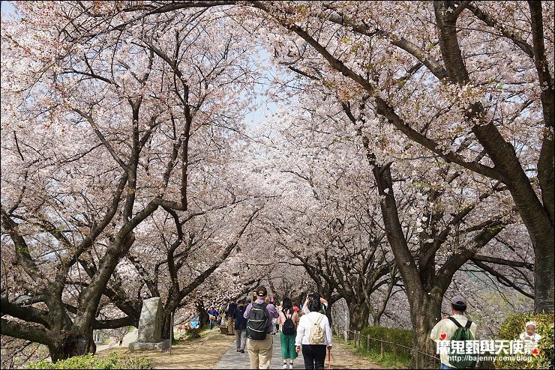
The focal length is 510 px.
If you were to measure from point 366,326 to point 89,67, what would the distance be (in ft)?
48.0

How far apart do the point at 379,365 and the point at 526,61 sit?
27.0 ft

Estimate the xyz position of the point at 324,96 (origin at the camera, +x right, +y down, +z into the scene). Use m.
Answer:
(1.04, -1.95, 11.31)

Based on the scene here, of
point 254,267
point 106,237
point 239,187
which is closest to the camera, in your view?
point 106,237

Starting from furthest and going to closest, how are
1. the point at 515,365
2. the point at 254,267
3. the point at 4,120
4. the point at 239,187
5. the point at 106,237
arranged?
the point at 254,267 → the point at 239,187 → the point at 106,237 → the point at 4,120 → the point at 515,365

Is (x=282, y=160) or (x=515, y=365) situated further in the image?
(x=282, y=160)

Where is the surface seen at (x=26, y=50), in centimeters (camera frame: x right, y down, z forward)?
(-450, -242, 918)

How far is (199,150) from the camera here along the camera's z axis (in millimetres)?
17047

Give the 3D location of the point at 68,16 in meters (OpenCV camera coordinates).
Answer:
(-3.63, -2.92, 8.88)

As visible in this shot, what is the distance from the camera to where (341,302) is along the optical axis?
41.2 meters

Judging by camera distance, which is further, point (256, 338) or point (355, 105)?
point (355, 105)

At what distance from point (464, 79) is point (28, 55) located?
7773 mm

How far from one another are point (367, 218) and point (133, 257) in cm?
894

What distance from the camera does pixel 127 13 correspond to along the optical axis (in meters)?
9.45

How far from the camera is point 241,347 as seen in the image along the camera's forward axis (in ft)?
50.9

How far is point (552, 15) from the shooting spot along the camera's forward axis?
9.02 m

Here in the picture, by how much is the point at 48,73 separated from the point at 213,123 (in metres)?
5.19

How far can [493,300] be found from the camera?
27188 mm

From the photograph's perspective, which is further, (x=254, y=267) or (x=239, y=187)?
(x=254, y=267)

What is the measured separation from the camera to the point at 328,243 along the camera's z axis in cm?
2014

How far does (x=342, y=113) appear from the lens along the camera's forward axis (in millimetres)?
14984

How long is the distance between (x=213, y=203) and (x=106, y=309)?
10725mm

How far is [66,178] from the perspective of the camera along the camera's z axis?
51.7 feet
